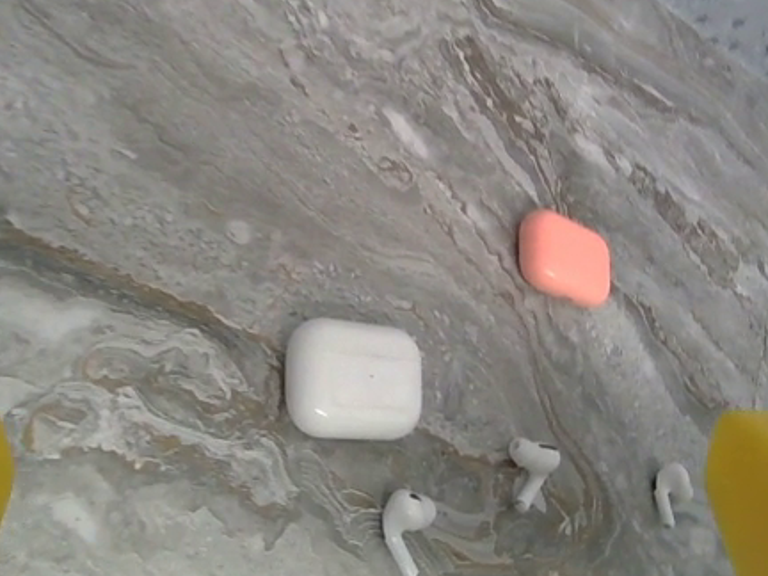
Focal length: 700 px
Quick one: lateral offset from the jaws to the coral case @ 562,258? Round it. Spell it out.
Right by eleven centimetres

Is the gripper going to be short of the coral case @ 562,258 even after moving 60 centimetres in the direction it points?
No

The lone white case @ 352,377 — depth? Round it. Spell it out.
Twenty-six centimetres

